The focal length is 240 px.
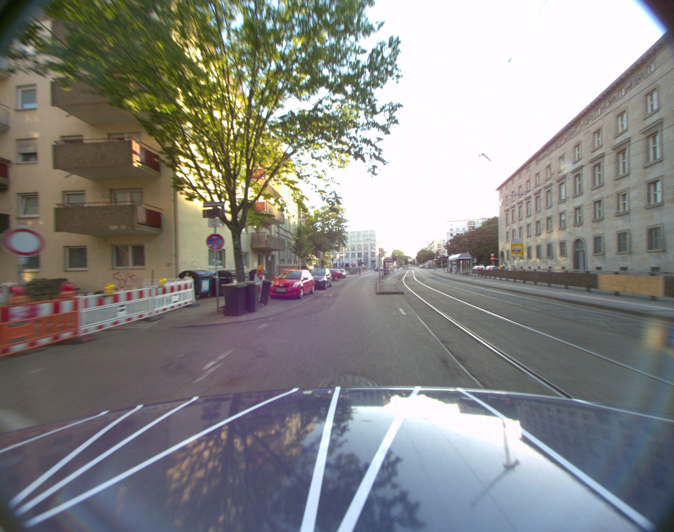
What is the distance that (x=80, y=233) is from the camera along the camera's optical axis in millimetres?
10236

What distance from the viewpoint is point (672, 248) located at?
1997 centimetres

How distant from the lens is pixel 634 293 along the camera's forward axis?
29.0 ft

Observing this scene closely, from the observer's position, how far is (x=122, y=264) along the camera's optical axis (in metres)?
12.0

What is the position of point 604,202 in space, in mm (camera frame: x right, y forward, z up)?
(30263, 26953, 7572)

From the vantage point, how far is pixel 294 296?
11720 millimetres

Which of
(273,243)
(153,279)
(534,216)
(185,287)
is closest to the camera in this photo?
(185,287)

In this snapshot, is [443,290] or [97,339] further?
[443,290]

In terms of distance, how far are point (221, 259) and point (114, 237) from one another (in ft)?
17.5

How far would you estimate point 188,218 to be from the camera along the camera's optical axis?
12.4m

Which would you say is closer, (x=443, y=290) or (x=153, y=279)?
(x=153, y=279)

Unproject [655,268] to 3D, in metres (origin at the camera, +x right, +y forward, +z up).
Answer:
(28.74, 21.45, 0.04)

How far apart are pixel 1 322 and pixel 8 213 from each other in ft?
45.8

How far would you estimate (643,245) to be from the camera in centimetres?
2245

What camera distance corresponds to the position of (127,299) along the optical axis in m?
6.74

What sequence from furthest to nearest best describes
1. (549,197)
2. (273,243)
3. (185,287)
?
(549,197), (273,243), (185,287)

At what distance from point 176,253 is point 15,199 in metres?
8.99

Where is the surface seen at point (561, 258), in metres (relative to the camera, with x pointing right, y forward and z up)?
(32.85, 34.81, 1.45)

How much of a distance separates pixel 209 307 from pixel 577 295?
1680 centimetres

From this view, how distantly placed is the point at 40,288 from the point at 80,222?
3.26m

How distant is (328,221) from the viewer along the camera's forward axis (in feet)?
105

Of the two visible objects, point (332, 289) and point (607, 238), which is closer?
point (332, 289)

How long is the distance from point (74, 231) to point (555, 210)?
5194cm
